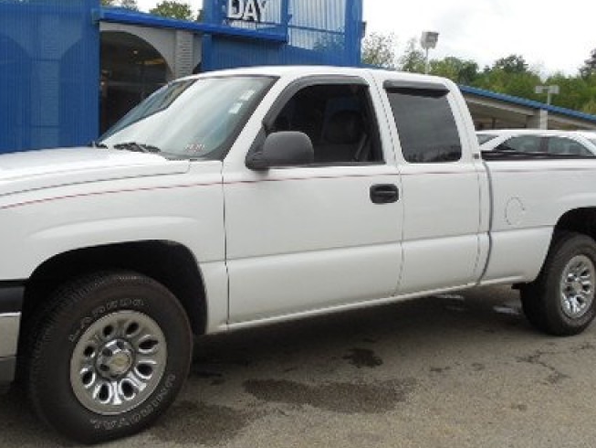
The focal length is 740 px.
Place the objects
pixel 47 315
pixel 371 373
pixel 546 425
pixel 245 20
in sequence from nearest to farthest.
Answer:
pixel 47 315
pixel 546 425
pixel 371 373
pixel 245 20

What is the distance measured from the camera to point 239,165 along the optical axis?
3.94 metres

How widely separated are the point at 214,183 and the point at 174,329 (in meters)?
0.78

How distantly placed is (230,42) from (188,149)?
12294mm

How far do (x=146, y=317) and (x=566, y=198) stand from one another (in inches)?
138

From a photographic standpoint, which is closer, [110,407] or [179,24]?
[110,407]

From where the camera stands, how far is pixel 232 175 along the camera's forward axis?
154 inches

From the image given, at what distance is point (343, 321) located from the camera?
615 centimetres

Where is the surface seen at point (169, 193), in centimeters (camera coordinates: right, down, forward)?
(-65, -15, 370)

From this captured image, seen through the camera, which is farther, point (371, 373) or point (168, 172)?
point (371, 373)

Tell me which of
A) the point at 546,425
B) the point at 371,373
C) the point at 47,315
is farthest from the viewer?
the point at 371,373

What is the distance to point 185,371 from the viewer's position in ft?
12.7

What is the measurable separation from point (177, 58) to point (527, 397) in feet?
42.0

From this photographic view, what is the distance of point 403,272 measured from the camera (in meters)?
4.71

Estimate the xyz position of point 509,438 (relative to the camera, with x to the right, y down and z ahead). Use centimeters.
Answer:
(109, 111, 397)

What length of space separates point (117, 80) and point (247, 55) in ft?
14.9

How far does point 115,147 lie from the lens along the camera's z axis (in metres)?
4.44

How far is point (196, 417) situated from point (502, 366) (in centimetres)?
225

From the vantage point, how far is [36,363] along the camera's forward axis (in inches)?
134

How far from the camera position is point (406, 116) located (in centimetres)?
487

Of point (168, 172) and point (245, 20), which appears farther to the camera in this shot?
point (245, 20)

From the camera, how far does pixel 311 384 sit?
15.3 feet

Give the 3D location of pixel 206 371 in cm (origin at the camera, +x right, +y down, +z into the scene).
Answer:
(-59, 95, 482)
